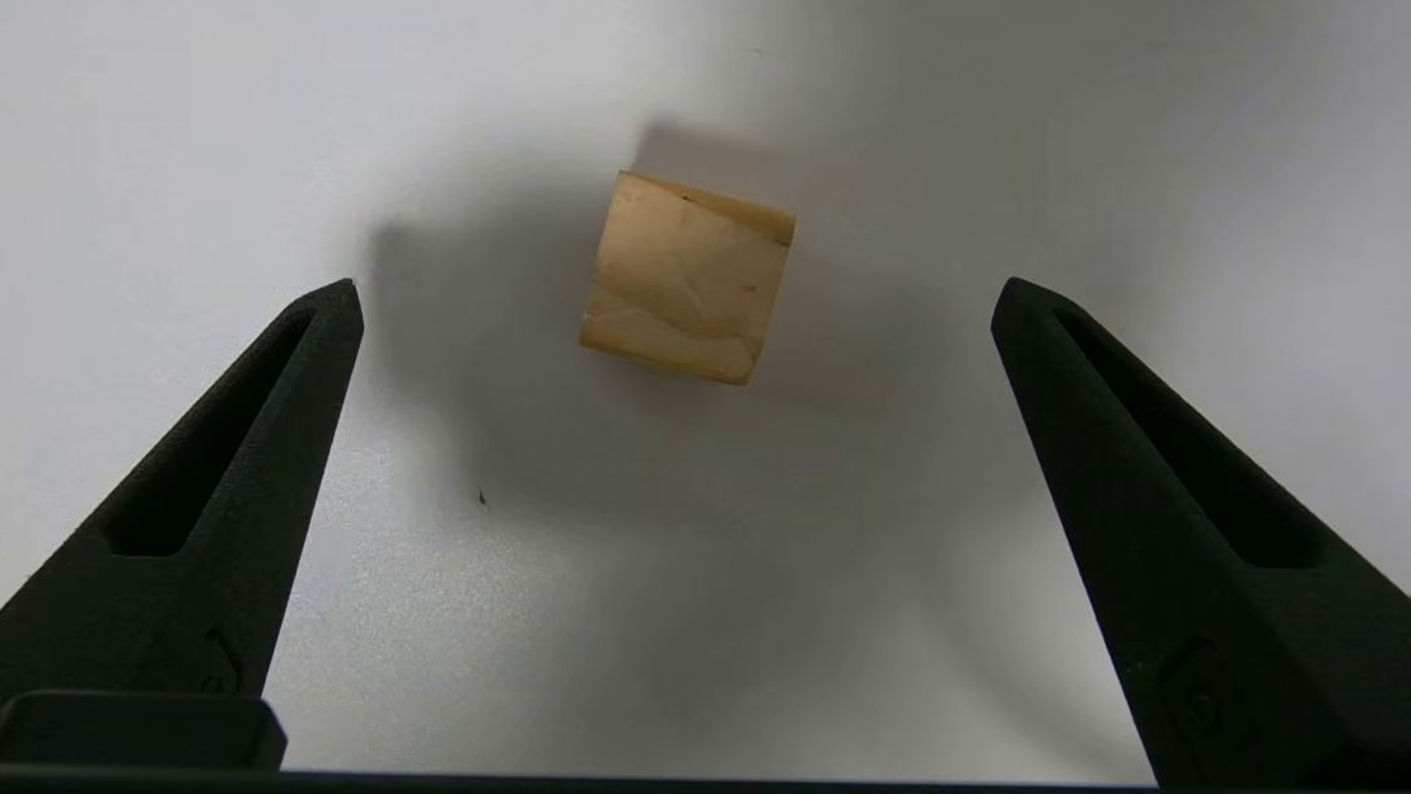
**is the cube over 49 millimetres wide**
no

**What's the camera's distance to the cube?**
114 millimetres

